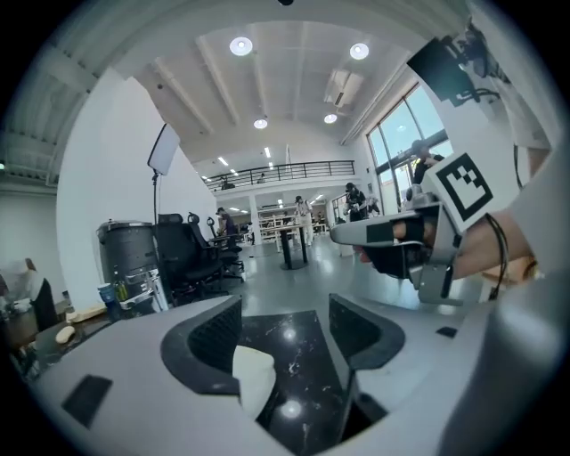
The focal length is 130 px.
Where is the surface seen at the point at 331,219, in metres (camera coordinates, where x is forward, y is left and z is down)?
(7.794, -2.696, -0.571)

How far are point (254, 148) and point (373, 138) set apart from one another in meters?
5.475

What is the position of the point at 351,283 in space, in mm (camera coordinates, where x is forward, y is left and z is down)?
(1480, -787, 667)

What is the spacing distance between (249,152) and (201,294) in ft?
25.074

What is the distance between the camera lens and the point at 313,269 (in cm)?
217.4

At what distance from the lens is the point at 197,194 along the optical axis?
10.023ft

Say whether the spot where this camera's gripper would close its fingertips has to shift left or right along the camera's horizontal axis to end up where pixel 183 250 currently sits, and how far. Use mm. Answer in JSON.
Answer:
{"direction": "left", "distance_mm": 1300}

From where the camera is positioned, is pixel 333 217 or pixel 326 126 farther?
pixel 333 217

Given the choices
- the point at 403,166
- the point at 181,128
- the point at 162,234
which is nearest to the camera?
the point at 162,234

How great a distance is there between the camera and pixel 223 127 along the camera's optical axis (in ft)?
18.125

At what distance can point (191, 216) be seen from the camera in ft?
5.607

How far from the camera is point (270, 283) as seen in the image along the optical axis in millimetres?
1815

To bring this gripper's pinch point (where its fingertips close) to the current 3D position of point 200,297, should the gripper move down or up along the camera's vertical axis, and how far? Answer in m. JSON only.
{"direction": "down", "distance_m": 0.744}

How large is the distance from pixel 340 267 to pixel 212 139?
26.076ft

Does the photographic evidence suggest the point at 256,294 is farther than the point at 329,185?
No

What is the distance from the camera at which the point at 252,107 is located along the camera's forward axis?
465.3cm

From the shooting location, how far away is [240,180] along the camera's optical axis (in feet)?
20.602

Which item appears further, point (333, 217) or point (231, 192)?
point (333, 217)

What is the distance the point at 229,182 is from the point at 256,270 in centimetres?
560.1

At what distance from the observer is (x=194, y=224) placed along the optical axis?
5.753 feet

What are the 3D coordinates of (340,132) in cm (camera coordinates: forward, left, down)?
(572.8, -275.8, -496.6)

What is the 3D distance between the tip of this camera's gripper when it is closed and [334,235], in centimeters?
9.3

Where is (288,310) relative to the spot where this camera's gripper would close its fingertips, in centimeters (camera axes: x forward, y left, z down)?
(104.2, -0.5, 71.4)

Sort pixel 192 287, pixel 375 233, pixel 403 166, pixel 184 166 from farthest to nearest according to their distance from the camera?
1. pixel 403 166
2. pixel 184 166
3. pixel 192 287
4. pixel 375 233

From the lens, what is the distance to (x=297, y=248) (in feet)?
13.352

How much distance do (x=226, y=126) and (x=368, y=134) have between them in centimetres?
666.0

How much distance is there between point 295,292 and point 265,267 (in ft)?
4.068
